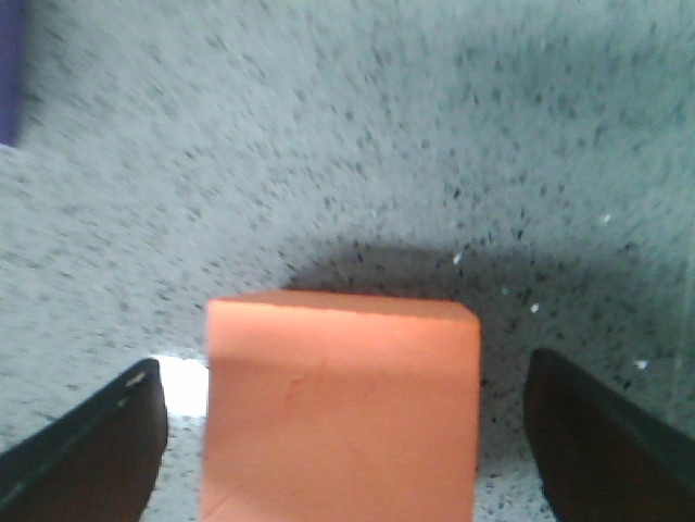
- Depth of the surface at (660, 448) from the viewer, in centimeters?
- About 7.6 cm
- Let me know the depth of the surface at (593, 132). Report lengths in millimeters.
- About 166 mm
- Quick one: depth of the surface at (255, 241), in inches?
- About 7.0 in
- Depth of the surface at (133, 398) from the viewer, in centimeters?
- About 9.6 cm
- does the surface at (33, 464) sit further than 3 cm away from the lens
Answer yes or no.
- Yes
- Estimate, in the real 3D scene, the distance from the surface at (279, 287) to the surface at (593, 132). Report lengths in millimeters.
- About 110 mm
